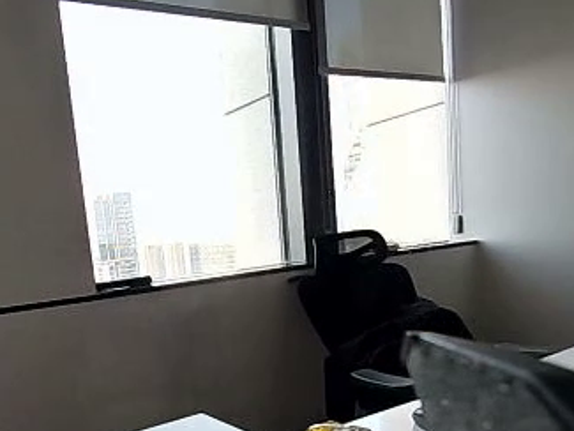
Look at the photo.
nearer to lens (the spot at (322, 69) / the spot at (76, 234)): spot at (76, 234)
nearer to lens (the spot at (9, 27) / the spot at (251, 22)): spot at (9, 27)
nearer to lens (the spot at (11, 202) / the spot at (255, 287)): spot at (11, 202)
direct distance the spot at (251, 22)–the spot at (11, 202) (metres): 1.13
